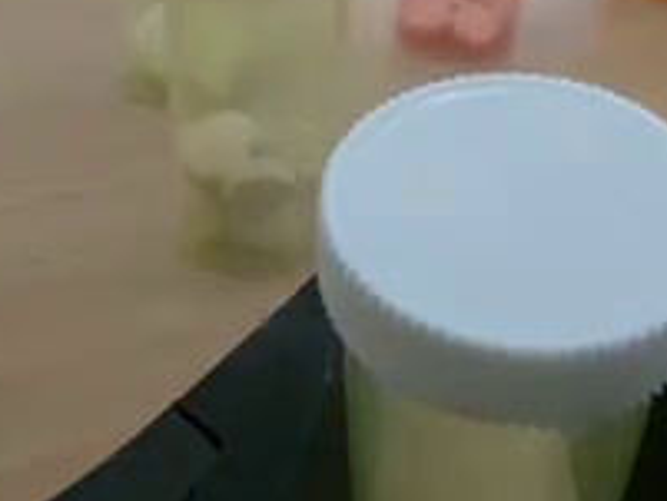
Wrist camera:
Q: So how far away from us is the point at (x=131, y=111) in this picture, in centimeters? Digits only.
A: 17.9
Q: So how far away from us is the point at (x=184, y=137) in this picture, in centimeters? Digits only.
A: 14.7
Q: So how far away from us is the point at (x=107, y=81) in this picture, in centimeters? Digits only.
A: 18.5
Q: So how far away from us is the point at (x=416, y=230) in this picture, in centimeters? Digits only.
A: 6.7
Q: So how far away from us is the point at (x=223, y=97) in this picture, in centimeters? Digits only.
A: 13.8
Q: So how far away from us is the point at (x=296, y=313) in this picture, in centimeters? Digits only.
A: 9.5
